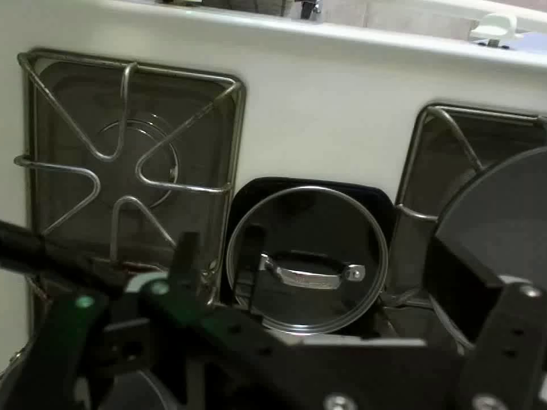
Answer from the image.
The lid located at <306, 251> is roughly 16.7cm across.
